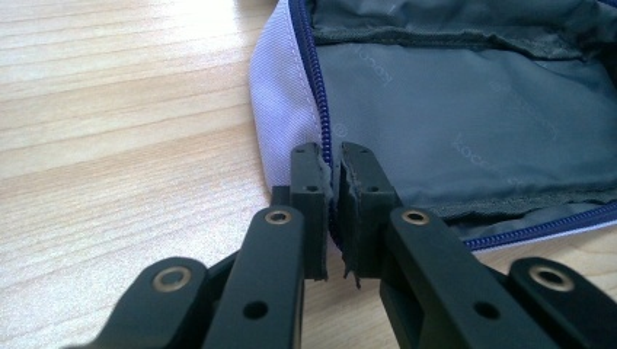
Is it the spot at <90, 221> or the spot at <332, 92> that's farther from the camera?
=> The spot at <332, 92>.
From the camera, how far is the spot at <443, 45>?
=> 16.8cm.
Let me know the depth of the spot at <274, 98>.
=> 10.5cm.
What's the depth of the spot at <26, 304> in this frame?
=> 9.1cm.
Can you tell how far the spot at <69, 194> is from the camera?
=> 10.6cm.
